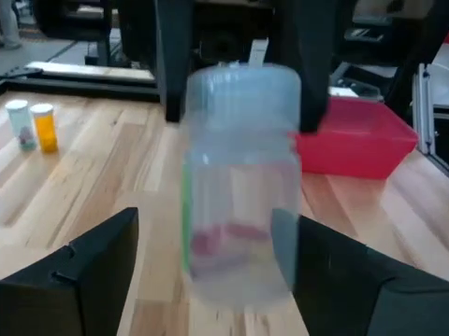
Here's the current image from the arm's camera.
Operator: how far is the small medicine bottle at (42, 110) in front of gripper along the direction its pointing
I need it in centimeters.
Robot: 30.1 centimeters forward.
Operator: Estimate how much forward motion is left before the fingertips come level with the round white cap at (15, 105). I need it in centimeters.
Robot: Still 30.0 centimeters.
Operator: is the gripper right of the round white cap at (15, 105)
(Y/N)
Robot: Y.
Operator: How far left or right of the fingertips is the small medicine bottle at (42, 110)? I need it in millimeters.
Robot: Approximately 197 millimeters to the left.
